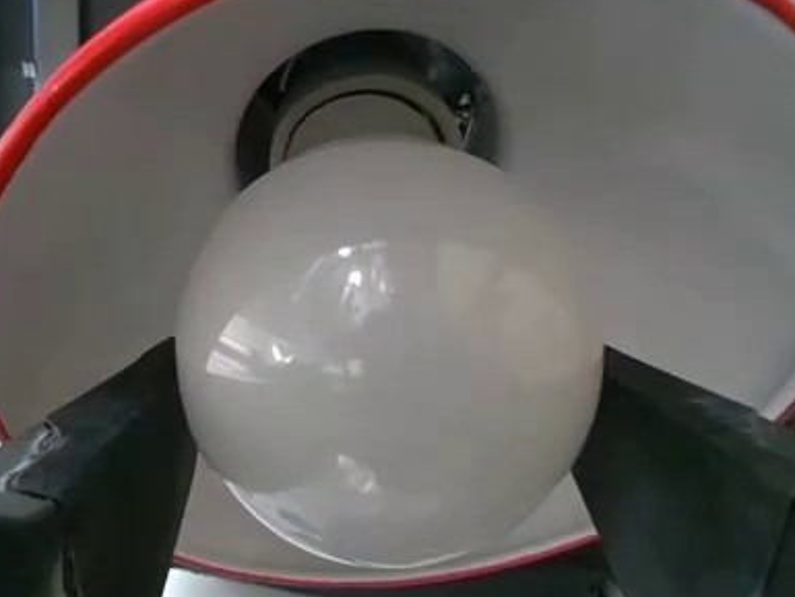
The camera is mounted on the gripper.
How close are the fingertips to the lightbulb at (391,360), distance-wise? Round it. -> Roughly 3cm.
